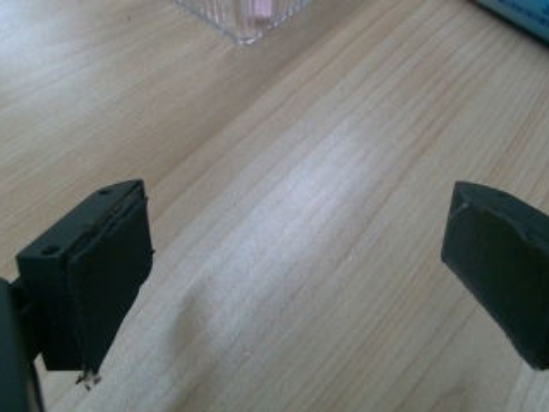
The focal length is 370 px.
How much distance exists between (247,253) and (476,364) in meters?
0.09

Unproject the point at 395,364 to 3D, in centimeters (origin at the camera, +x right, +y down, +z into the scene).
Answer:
(3.9, 5.2, 12.0)

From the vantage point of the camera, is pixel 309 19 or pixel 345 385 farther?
pixel 309 19

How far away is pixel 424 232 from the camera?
143mm

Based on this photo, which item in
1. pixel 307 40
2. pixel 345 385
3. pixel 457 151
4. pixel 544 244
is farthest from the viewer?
pixel 307 40

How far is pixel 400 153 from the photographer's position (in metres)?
0.16

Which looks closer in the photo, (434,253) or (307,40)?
(434,253)

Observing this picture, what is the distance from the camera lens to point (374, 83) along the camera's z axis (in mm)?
179

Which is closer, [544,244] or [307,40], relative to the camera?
[544,244]

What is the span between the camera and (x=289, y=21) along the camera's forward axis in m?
0.20

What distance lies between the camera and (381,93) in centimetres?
17.6

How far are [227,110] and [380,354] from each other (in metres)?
0.12

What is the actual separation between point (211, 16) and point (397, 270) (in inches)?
6.06

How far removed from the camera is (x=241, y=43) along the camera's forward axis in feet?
0.62

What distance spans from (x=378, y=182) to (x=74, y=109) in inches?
5.47

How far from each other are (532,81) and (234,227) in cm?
16.4

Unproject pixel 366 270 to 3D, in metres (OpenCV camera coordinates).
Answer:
(0.033, 0.023, 0.135)

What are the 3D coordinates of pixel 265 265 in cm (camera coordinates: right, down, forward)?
(-0.3, 2.2, 13.6)

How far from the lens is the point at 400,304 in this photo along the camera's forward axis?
0.425 feet

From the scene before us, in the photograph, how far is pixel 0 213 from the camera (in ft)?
0.47

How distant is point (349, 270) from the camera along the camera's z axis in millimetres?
135

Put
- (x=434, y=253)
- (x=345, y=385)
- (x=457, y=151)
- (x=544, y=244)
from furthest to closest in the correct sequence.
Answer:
1. (x=457, y=151)
2. (x=434, y=253)
3. (x=345, y=385)
4. (x=544, y=244)

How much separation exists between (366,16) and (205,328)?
0.593 ft
